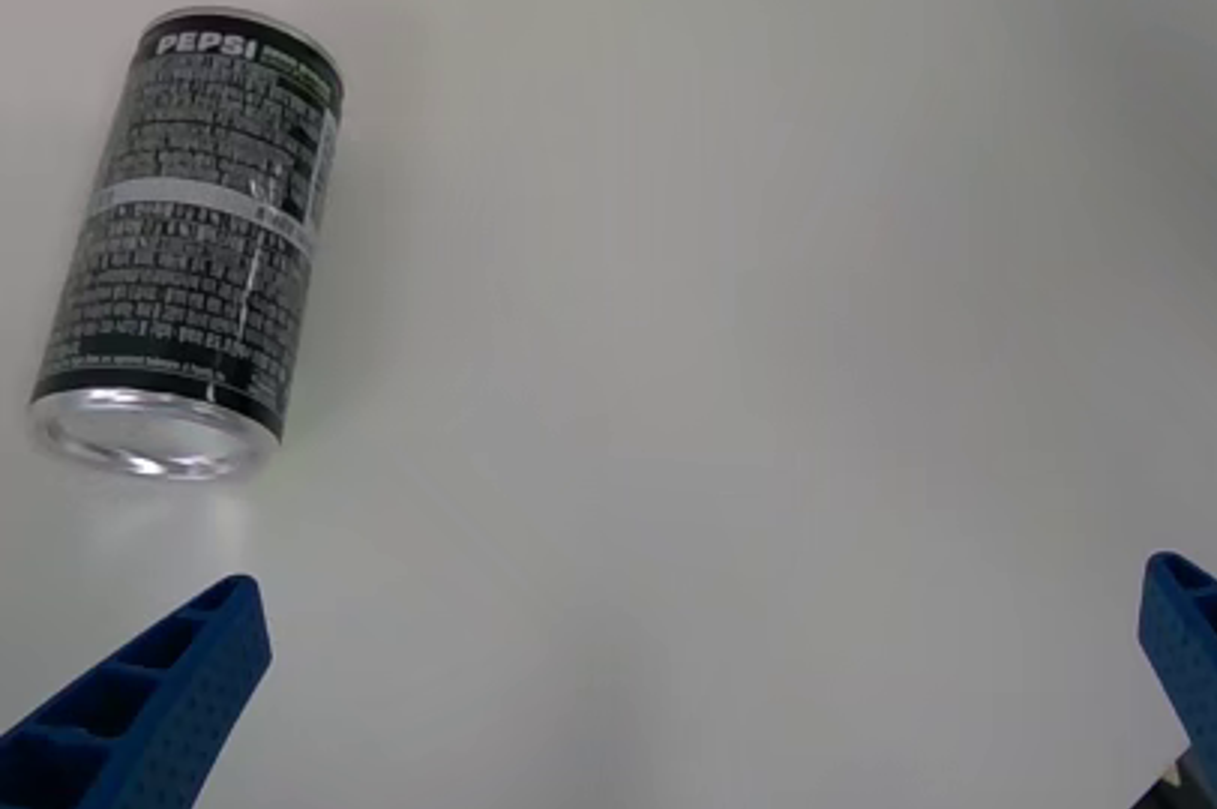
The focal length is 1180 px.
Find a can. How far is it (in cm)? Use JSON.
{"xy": [181, 310], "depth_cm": 25.2}
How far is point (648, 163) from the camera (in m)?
0.350
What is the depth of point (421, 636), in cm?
27.0
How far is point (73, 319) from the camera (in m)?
0.252
